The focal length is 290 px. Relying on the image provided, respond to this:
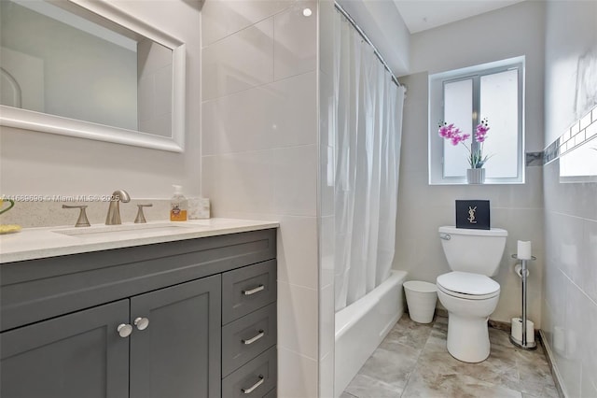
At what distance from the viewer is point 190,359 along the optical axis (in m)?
0.96

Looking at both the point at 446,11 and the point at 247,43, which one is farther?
the point at 446,11

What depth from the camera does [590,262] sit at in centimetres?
107

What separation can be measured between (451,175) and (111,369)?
2.57m

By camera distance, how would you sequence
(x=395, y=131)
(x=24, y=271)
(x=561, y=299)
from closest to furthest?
(x=24, y=271) < (x=561, y=299) < (x=395, y=131)

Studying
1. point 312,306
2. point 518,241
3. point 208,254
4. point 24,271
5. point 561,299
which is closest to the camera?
point 24,271

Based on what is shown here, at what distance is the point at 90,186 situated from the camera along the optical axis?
119 cm

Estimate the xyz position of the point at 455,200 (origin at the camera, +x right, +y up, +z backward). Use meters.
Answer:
(1.27, -0.01, -2.33)

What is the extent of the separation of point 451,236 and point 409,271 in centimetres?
54

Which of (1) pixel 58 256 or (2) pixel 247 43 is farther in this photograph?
(2) pixel 247 43

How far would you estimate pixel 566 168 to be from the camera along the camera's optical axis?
4.54 feet

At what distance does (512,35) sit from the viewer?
7.12 ft

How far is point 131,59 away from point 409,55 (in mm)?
2187

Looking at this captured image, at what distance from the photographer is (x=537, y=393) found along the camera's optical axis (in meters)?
1.46

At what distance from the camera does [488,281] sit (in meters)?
1.85

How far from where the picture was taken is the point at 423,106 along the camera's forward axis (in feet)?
8.23

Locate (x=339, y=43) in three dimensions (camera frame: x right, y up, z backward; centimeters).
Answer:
(22, 85, -158)

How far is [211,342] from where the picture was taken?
102 centimetres

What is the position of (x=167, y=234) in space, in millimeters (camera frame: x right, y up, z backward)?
(-405, -111, -893)

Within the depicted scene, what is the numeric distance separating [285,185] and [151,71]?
2.84ft

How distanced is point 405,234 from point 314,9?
77.4 inches

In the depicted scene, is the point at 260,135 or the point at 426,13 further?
the point at 426,13

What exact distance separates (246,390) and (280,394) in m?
0.23
